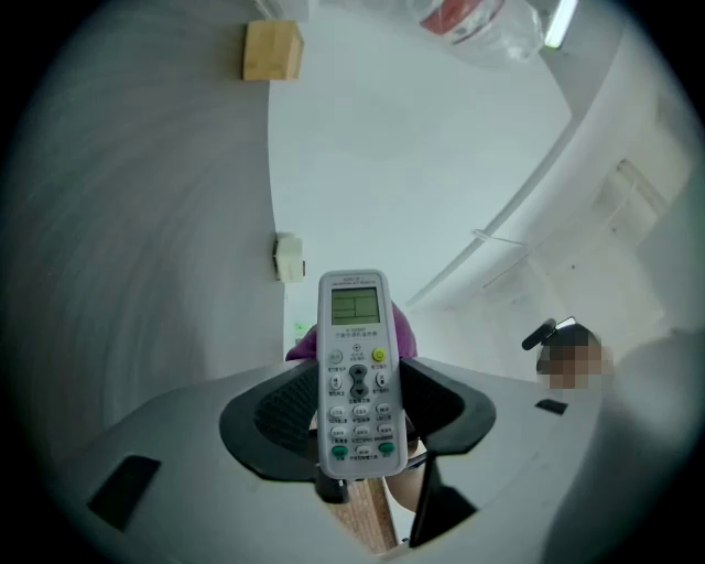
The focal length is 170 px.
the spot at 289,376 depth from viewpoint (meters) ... 0.063
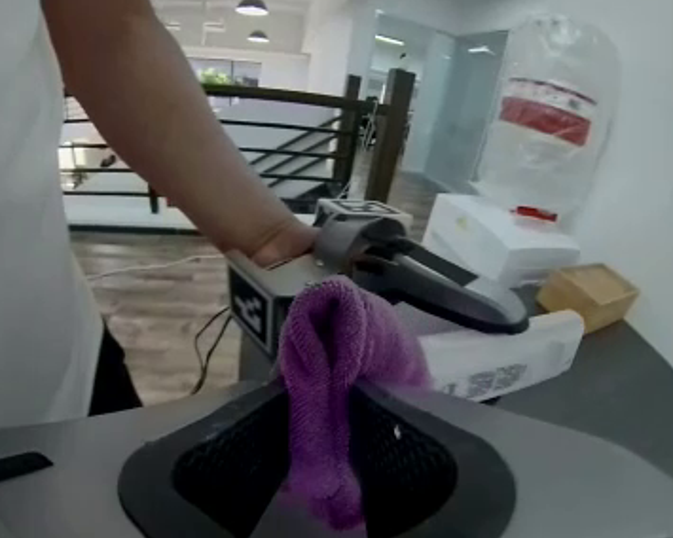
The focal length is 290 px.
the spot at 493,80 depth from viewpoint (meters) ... 2.643
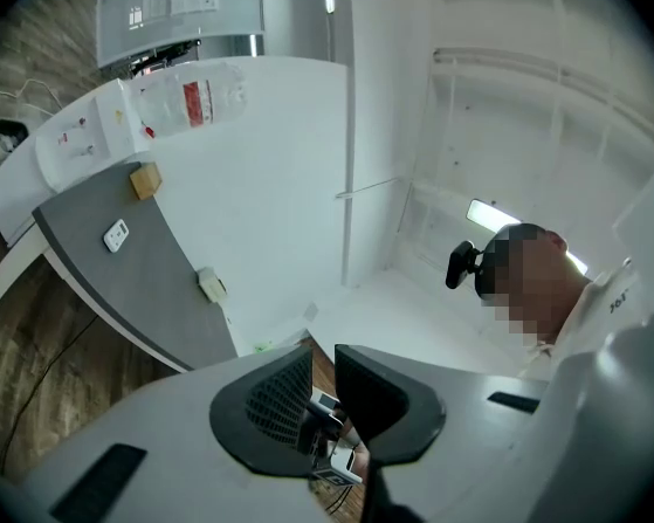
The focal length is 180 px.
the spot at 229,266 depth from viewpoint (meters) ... 1.215
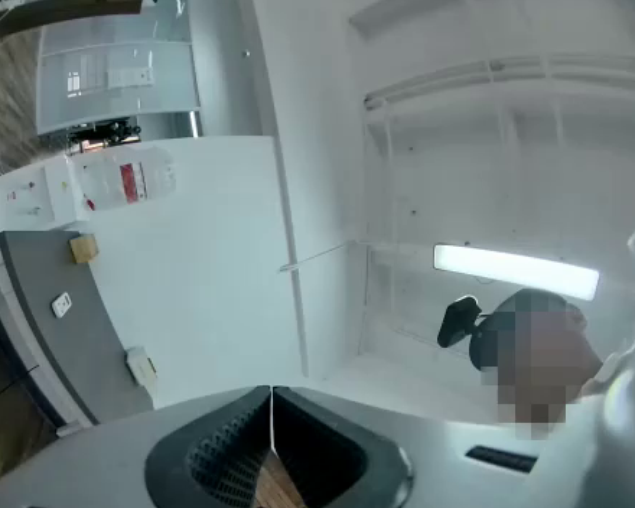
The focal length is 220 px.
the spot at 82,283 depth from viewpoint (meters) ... 0.616
